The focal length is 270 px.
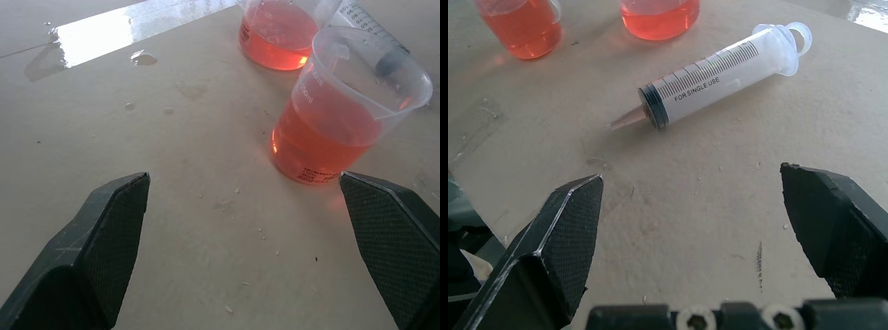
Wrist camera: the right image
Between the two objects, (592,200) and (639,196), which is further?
(639,196)

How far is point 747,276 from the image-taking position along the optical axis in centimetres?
16.2

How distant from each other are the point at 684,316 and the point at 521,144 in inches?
9.04

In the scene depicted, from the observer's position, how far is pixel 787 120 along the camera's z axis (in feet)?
0.671

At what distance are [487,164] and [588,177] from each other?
0.189 m

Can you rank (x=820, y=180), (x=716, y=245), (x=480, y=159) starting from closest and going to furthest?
(x=820, y=180) < (x=716, y=245) < (x=480, y=159)

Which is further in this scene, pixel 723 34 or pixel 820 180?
pixel 723 34

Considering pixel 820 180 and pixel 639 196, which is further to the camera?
pixel 639 196

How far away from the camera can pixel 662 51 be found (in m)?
0.259

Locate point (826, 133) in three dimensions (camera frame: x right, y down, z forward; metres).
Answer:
(0.118, -0.023, 0.195)

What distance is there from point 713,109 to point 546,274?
7.24 inches

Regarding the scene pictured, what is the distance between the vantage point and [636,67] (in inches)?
9.93

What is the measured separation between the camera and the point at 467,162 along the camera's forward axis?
240 mm

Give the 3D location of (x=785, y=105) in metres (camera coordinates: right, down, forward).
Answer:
(0.094, -0.046, 0.209)

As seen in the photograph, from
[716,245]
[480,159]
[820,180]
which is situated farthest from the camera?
[480,159]

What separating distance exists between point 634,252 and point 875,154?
0.582 feet

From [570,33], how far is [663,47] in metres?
0.113

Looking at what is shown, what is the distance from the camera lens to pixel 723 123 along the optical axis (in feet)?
0.693

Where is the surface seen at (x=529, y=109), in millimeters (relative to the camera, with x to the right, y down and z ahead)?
(-128, -53, 255)

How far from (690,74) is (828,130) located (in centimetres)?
11.0

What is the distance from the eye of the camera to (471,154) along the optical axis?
243 millimetres

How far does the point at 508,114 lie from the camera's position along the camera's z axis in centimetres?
25.7

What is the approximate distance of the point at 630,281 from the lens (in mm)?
168
